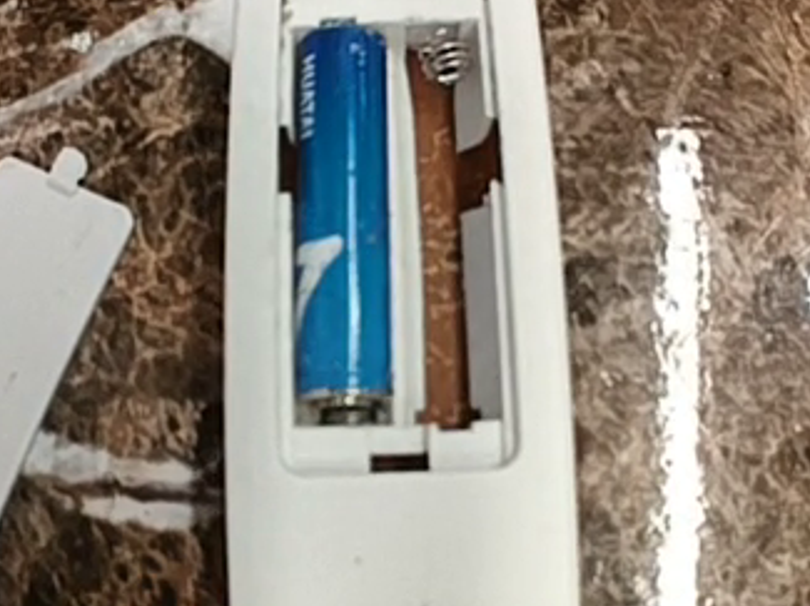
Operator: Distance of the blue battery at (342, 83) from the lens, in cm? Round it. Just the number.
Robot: 9
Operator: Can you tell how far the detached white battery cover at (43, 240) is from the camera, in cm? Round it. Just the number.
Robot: 11
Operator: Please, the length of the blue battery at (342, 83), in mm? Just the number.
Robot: 44
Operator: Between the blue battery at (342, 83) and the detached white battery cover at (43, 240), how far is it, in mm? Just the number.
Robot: 47
